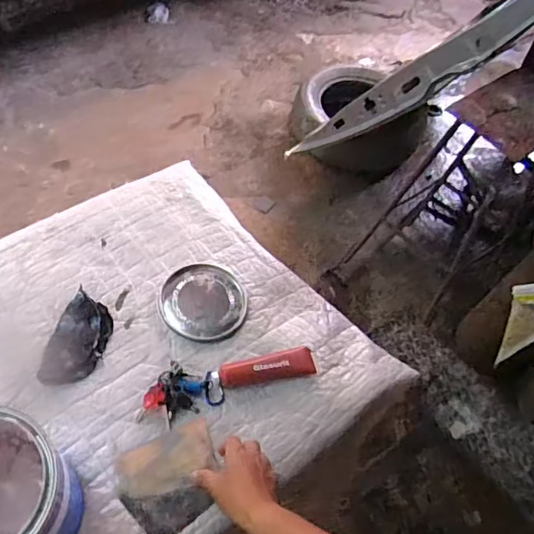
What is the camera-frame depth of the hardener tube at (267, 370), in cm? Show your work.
Edges: (218, 378), (313, 359)
Real size across the view ≈ 15.5 cm
Size in pixels = √((313 − 218)² + (378 − 359)²) = 97 px
Focal length ≈ 510 px
Distance = focal length × real size ÷ size in pixels = 510 × 15.5 ÷ 97 = 81.5 cm
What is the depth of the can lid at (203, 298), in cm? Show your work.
Edges: (157, 301), (248, 301)
Real size across the view ≈ 15.6 cm
Size in pixels = 248 − 157 = 91 px
Distance = focal length × real size ÷ size in pixels = 510 × 15.6 ÷ 91 = 87.4 cm
